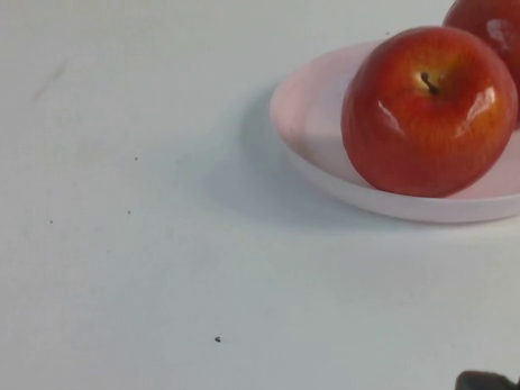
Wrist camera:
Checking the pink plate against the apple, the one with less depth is the apple.
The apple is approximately 0.08 meters in width.
